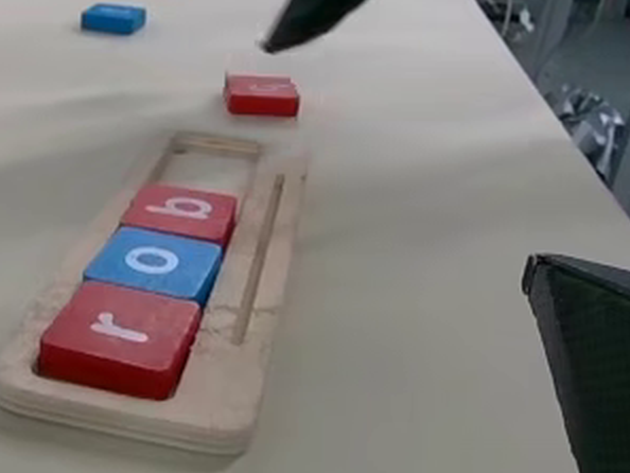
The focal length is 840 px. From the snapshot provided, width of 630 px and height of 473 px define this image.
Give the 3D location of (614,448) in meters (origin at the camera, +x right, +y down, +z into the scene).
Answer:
(0.029, 0.021, 0.088)

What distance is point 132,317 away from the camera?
0.641ft

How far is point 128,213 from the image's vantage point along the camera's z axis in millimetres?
240

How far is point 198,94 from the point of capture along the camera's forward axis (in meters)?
0.383

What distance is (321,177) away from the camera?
0.322 metres

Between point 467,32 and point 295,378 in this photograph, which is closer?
point 295,378

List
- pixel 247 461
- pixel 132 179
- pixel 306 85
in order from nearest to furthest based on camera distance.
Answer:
pixel 247 461
pixel 132 179
pixel 306 85

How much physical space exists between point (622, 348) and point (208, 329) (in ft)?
0.421

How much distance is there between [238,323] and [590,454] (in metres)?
0.124

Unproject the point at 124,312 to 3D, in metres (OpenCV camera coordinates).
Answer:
(-0.046, 0.018, 0.196)

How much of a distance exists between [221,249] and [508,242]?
0.365 ft

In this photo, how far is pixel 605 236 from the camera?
309 mm

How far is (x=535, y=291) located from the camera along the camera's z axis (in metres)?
0.110

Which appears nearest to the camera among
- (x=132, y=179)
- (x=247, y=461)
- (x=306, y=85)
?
(x=247, y=461)

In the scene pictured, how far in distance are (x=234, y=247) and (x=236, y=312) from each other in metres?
0.037

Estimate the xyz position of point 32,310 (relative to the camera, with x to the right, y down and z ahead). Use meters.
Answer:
(-0.070, 0.019, 0.201)

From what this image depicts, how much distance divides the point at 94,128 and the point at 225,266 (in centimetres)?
13.2

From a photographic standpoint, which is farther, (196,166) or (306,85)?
(306,85)

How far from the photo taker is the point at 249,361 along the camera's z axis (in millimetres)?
195

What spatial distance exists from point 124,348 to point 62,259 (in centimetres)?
7.2

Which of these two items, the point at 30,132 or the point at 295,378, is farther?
the point at 30,132

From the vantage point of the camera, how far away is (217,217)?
247mm

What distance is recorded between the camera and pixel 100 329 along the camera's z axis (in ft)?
0.614
